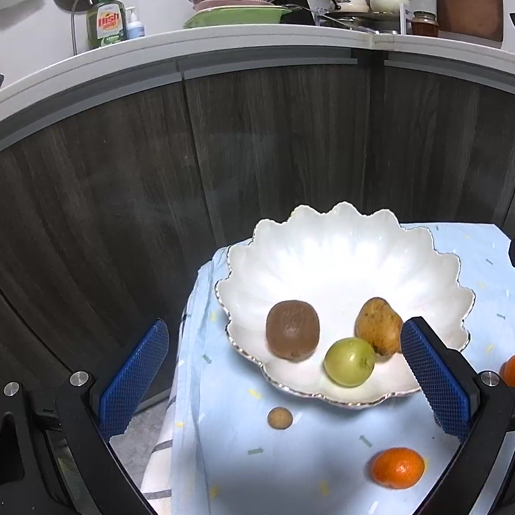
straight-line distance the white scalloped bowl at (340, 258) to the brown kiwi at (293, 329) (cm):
16.4
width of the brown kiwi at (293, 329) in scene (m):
0.053
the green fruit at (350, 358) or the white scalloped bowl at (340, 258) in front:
green fruit
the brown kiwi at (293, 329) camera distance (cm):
25.9
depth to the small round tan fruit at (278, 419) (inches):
8.6
